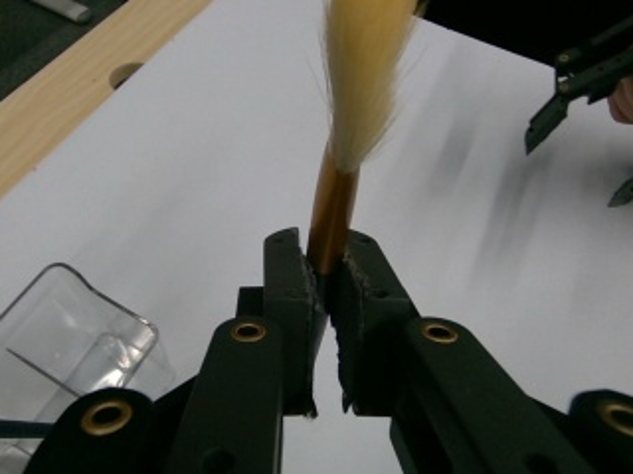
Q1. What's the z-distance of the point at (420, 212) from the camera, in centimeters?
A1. 37.5 cm.

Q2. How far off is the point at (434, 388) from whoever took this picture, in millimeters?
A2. 62 mm.

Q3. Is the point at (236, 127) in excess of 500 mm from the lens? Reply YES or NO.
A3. NO.

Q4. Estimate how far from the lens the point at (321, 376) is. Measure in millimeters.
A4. 292 mm.

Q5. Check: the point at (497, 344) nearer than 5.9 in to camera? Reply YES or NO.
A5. NO.

